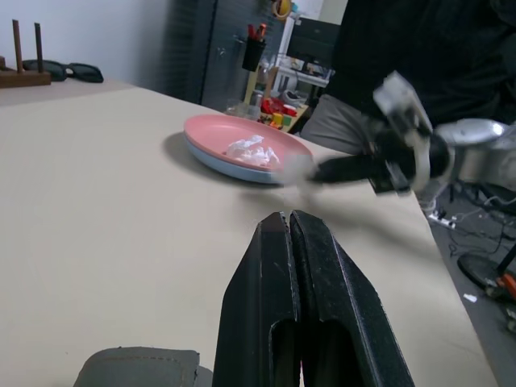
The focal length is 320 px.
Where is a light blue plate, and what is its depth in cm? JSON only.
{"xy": [235, 171], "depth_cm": 38.4}
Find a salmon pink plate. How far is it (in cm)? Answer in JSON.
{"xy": [219, 156], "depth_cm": 37.8}
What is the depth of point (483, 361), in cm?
24.1
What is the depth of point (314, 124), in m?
0.899
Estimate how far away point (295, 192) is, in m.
0.412
